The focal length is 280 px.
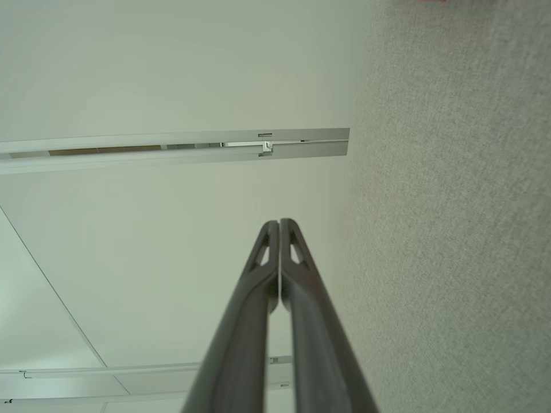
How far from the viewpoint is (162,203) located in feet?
2.546

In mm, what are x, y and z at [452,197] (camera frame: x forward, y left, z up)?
(188, -118, 6)

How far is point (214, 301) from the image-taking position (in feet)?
3.301

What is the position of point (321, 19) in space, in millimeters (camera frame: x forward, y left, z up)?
(584, -96, 393)

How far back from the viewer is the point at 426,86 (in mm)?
208

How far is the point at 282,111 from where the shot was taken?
2.247 ft

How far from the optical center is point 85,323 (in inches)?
39.21

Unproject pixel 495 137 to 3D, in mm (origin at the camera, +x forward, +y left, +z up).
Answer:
(152, -119, 37)

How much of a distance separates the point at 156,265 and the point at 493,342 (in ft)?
2.927

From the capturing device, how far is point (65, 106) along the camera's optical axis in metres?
0.627

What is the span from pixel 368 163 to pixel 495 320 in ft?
0.668

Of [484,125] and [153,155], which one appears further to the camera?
[153,155]

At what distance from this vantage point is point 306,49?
0.613 meters

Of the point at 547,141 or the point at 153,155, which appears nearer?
the point at 547,141

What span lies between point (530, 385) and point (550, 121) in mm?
131

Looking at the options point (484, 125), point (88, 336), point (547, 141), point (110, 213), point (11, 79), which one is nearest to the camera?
point (547, 141)

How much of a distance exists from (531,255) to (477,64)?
0.357 feet

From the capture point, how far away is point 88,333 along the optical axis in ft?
3.374

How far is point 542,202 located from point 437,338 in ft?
0.424

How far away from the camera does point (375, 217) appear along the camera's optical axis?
1.014 ft

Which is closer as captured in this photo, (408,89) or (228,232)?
(408,89)

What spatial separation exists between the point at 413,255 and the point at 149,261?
82.7cm

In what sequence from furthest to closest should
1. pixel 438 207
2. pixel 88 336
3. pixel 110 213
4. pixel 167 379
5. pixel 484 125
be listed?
pixel 167 379, pixel 88 336, pixel 110 213, pixel 438 207, pixel 484 125
